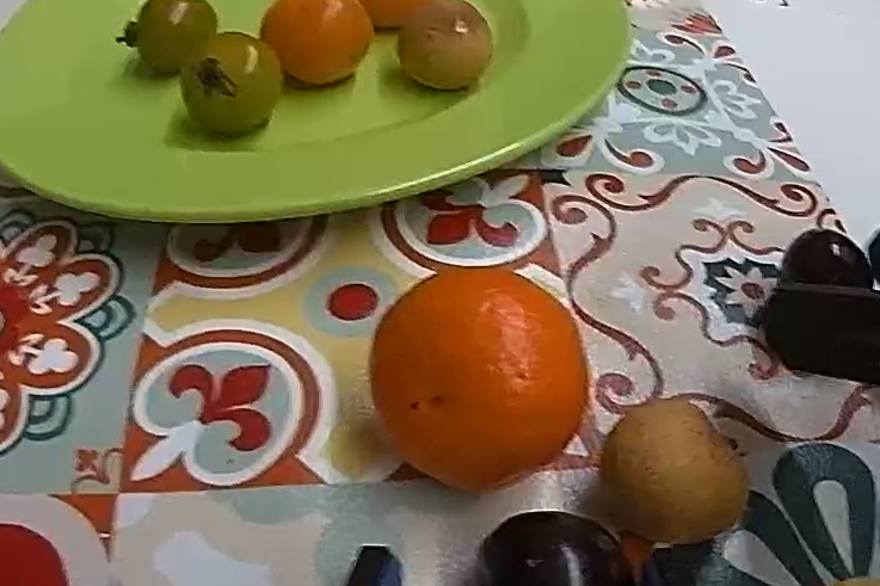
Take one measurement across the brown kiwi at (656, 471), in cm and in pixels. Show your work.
True size ≈ 2.7 cm
Edges: (598, 471), (746, 471)
Size in pixels = 746 - 598 = 148 px
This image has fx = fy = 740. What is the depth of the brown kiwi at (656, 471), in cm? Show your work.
Distance = focal length * true size / size in pixels = 740 * 2.7 / 148 = 13.5 cm
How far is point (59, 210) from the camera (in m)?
0.172
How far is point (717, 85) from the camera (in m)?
0.241
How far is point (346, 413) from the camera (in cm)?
14.9
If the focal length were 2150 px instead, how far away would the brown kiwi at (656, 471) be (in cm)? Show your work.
Distance = focal length * true size / size in pixels = 2150 * 2.7 / 148 = 39.2 cm
